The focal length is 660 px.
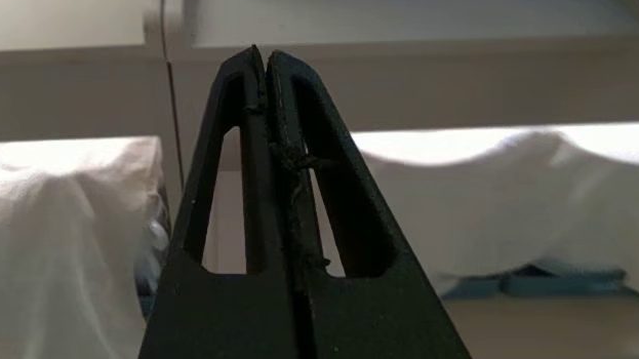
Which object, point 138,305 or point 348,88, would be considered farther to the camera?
point 138,305

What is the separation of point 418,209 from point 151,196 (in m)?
0.326

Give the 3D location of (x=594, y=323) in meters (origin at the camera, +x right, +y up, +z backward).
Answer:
(0.351, -0.184, -0.958)

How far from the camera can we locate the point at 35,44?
49.0cm

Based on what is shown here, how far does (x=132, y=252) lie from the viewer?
0.841 meters

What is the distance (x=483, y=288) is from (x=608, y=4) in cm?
47.9

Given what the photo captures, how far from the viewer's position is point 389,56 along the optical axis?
53.2 cm

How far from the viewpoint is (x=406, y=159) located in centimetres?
80.0

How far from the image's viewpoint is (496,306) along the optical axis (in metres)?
0.960

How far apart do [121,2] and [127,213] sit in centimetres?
34.0

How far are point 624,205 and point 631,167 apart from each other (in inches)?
2.13

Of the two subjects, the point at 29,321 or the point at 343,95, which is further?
the point at 29,321

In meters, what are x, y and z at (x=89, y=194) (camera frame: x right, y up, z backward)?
(-0.280, -0.020, -0.785)

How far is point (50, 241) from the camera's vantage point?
0.788m

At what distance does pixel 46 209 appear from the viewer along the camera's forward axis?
77.5cm

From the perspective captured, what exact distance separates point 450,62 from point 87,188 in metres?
0.463

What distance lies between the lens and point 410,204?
0.828 metres

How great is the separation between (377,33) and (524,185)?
0.385m

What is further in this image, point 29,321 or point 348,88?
point 29,321

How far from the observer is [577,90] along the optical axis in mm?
587

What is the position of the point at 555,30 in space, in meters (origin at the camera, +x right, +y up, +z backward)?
(0.181, 0.117, -0.545)
